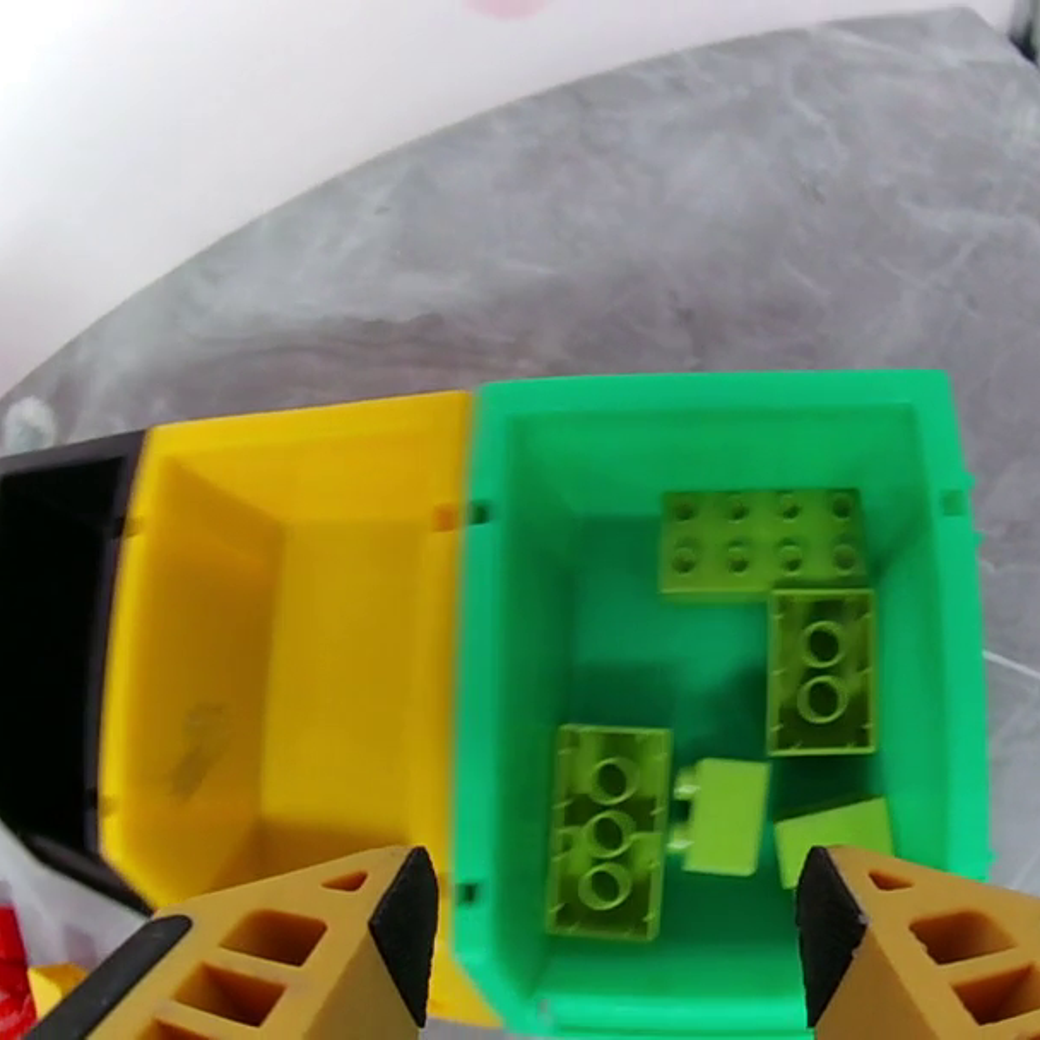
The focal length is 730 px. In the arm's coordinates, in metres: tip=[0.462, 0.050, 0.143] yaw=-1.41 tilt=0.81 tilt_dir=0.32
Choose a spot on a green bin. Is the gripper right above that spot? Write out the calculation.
Green bin: pixel (712, 392)
Where the gripper would land: (683, 820)
Offset right in the picture ≈ 0.013 m
Offset up in the picture ≈ 0.101 m
Picture right, in the arm's axes = (cos(yaw), sin(yaw)) = (cos(-1.41), sin(-1.41)) = (0.160, -0.987)
Picture up, in the arm's axes = (-sin(yaw), cos(yaw)) = (0.987, 0.160)
Move = offset right × picture right + offset up × picture up = 0.013 × (0.160, -0.987) + 0.101 × (0.987, 0.160) = (0.102, 0.003) m
New position = tip + move = (0.462, 0.050) + (0.102, 0.003) = (0.564, 0.053) m
Distance to move = √(0.102² + 0.003²) = 0.102 m
Lined up (within 0.02 m)? 0.102 ≥ 0.02, so no
